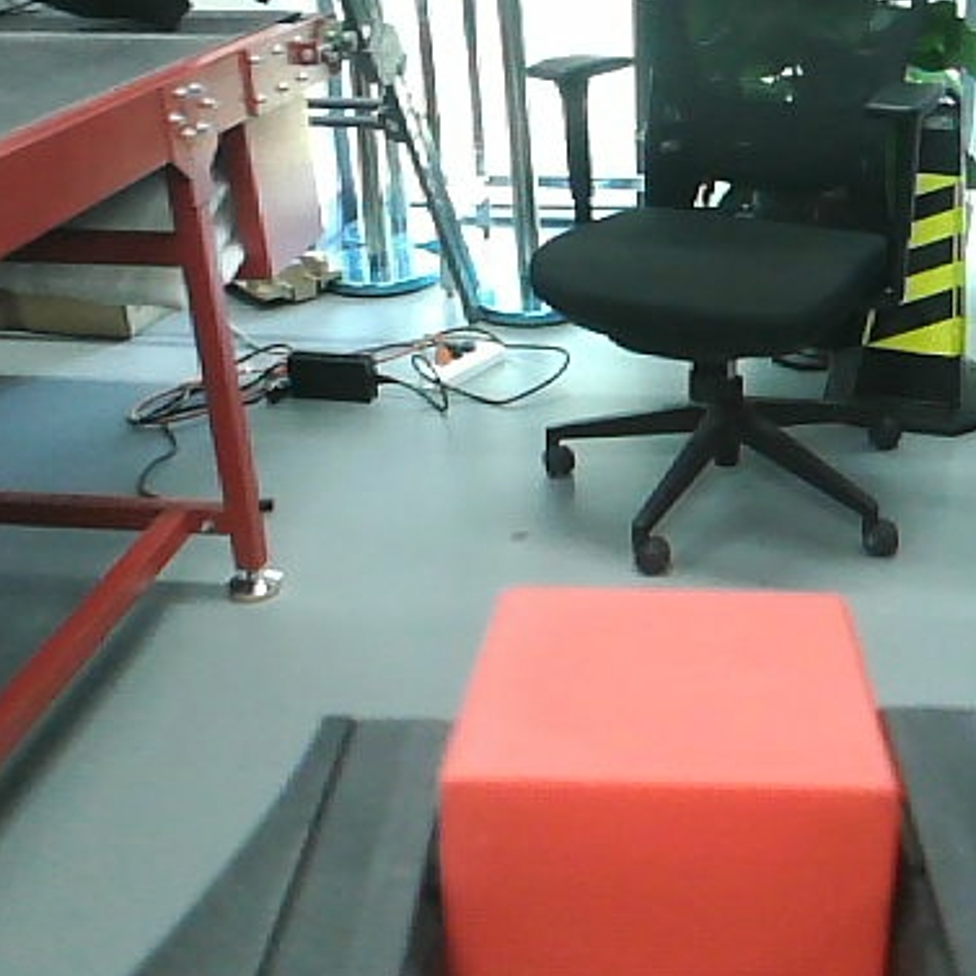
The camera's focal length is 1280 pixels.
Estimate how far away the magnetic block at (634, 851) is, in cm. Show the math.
True size ≈ 3.0 cm
Edges: (441, 851), (897, 851)
Apparent size = 897 - 441 = 456 px
Depth = focal length × true size / apparent size = 1280 × 3.0 / 456 = 8.4 cm
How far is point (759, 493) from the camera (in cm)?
217.9
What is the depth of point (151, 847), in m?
1.444
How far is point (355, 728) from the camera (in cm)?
10.0
